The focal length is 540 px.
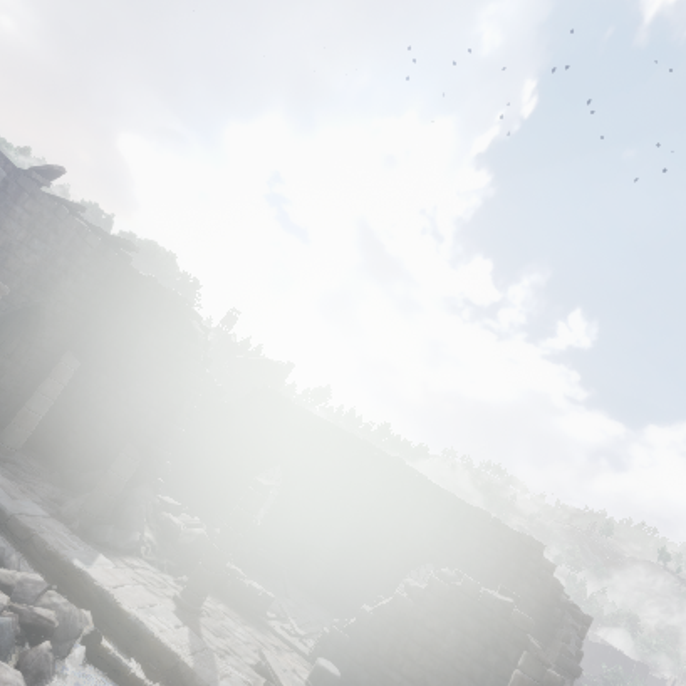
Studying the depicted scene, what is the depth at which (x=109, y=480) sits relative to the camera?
1346cm

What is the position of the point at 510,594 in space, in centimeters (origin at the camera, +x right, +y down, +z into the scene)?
(439, 663, 1408)

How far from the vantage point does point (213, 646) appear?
11.1 meters

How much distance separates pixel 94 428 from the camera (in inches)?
686

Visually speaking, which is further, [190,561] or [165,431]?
[165,431]

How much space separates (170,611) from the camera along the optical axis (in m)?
10.5

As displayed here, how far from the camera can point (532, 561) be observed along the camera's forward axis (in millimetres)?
22486

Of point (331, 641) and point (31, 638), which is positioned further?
point (331, 641)

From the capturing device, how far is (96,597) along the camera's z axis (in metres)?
9.51

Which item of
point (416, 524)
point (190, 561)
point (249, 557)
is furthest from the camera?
point (416, 524)

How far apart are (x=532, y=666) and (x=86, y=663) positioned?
8167mm

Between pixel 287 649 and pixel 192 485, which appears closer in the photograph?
pixel 287 649

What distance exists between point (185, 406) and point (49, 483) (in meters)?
4.38

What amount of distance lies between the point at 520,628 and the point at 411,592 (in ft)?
9.03

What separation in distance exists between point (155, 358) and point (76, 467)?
166 inches

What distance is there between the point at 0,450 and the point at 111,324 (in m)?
5.93

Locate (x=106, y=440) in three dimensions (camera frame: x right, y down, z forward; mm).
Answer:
(-7637, 3186, 17198)

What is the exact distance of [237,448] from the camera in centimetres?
2650

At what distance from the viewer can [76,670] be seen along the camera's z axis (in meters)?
7.92

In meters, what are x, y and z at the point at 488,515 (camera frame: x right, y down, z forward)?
(6.34, 7.57, 23.37)

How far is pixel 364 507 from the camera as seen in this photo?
948 inches

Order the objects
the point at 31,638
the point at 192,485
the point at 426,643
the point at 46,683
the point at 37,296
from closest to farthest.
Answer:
the point at 46,683, the point at 31,638, the point at 426,643, the point at 37,296, the point at 192,485

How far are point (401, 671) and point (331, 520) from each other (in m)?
10.9
